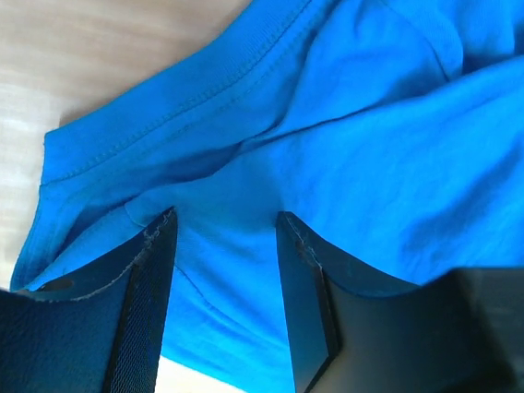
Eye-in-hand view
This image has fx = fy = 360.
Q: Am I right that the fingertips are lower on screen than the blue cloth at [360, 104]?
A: Yes.
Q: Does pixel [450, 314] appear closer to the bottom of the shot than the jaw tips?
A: Yes.
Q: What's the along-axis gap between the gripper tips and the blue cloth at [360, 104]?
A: Roughly 3.3 centimetres.
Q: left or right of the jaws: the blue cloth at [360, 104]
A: Right.
